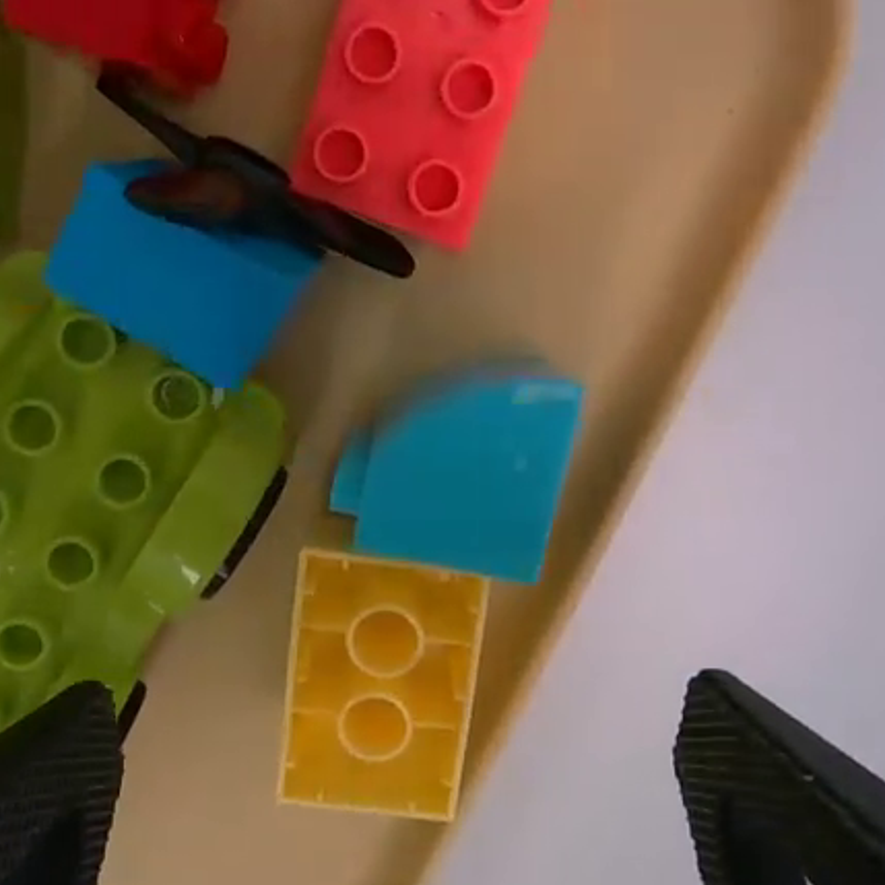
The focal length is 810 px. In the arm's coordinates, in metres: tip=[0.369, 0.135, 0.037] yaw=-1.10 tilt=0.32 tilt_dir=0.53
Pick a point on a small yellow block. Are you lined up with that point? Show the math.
Small yellow block: at (382, 685)
Where the gripper would land: (405, 597)
Error right in the image ≈ -0.004 m
Error up in the image ≈ -0.017 m
Image right, in the arm's axes = (cos(yaw), sin(yaw)) = (cos(-1.10), sin(-1.10)) = (0.454, -0.891)
Image up, in the arm's axes = (-sin(yaw), cos(yaw)) = (0.891, 0.454)
Move = error right × image right + error up × image up = -0.004 × (0.454, -0.891) + (-0.017) × (0.891, 0.454) = (-0.017, -0.004) m
Goal = tip + move = (0.369, 0.135) + (-0.017, -0.004) = (0.352, 0.131) m
Length of the move = √((-0.017)² + (-0.004)²) = 0.017 m
Lined up (within 0.02 m)? 0.017 < 0.02, so yes
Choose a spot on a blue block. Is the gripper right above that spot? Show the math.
Blue block: at (180, 277)
Where the gripper would land: (405, 597)
Error right in the image ≈ -0.033 m
Error up in the image ≈ 0.053 m
Image right, in the arm's axes = (cos(yaw), sin(yaw)) = (cos(-1.10), sin(-1.10)) = (0.454, -0.891)
Image up, in the arm's axes = (-sin(yaw), cos(yaw)) = (0.891, 0.454)
Move = error right × image right + error up × image up = -0.033 × (0.454, -0.891) + 0.053 × (0.891, 0.454) = (0.032, 0.053) m
Goal = tip + move = (0.369, 0.135) + (0.032, 0.053) = (0.401, 0.188) m
Length of the move = √(0.032² + 0.053²) = 0.062 m
Lined up (within 0.02 m)? 0.062 ≥ 0.02, so no
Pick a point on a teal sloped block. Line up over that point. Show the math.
Teal sloped block: at (467, 475)
Where the gripper would land: (405, 597)
Error right in the image ≈ 0.009 m
Error up in the image ≈ 0.024 m
Image right, in the arm's axes = (cos(yaw), sin(yaw)) = (cos(-1.10), sin(-1.10)) = (0.454, -0.891)
Image up, in the arm's axes = (-sin(yaw), cos(yaw)) = (0.891, 0.454)
Move = error right × image right + error up × image up = 0.009 × (0.454, -0.891) + 0.024 × (0.891, 0.454) = (0.025, 0.003) m
Goal = tip + move = (0.369, 0.135) + (0.025, 0.003) = (0.394, 0.138) m
Length of the move = √(0.025² + 0.003²) = 0.025 m
Lined up before the move (within 0.02 m)? 0.025 ≥ 0.02, so no
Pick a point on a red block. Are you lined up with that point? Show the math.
Red block: at (434, 71)
Where the gripper would land: (405, 597)
Error right in the image ≈ 0.004 m
Error up in the image ≈ 0.087 m
Image right, in the arm's axes = (cos(yaw), sin(yaw)) = (cos(-1.10), sin(-1.10)) = (0.454, -0.891)
Image up, in the arm's axes = (-sin(yaw), cos(yaw)) = (0.891, 0.454)
Move = error right × image right + error up × image up = 0.004 × (0.454, -0.891) + 0.087 × (0.891, 0.454) = (0.079, 0.036) m
Goal = tip + move = (0.369, 0.135) + (0.079, 0.036) = (0.448, 0.171) m
Length of the move = √(0.079² + 0.036²) = 0.087 m
Lined up (within 0.02 m)? 0.087 ≥ 0.02, so no
